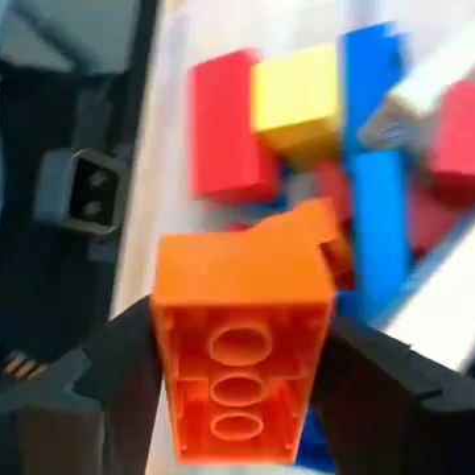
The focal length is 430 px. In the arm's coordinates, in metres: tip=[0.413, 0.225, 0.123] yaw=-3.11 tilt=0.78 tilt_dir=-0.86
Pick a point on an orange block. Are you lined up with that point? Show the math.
Orange block: at (243, 329)
Where the gripper would land if it went straight down: (345, 324)
Error right in the image ~ 0.015 m (measured parallel to the ground, though from here the point appears left of the landing spot)
Error up in the image ~ -0.004 m
Image right, in the arm's axes = (cos(yaw), sin(yaw)) = (cos(-3.11), sin(-3.11)) = (-1.000, -0.032)
Image up, in the arm's axes = (-sin(yaw), cos(yaw)) = (0.032, -1.000)
Move = error right * image right + error up * image up = 0.015 * (-1.000, -0.032) + (-0.004) * (0.032, -1.000) = (-0.015, 0.004) m
Goal = tip + move = (0.413, 0.225) + (-0.015, 0.004) = (0.398, 0.229) m
Length of the move = sqrt((-0.015)**2 + 0.004**2) = 0.016 m
Lined up (within 0.02 m)? 0.016 < 0.02, so yes
